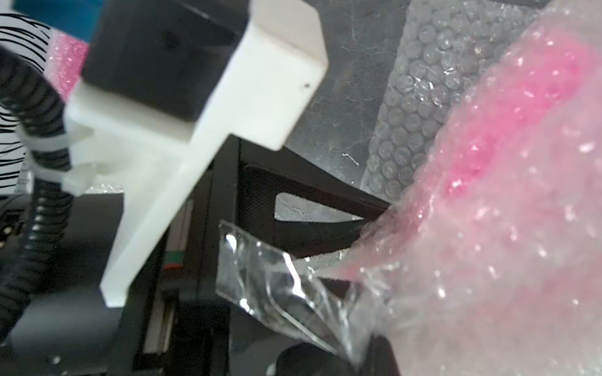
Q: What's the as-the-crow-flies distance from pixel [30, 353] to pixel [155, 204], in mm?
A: 64 millimetres
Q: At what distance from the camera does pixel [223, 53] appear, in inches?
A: 3.6 inches
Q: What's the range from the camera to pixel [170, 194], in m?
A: 0.112 metres
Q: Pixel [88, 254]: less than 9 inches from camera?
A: Yes
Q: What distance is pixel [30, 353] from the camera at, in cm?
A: 14.1 centimetres
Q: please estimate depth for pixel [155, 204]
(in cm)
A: 11.3 centimetres
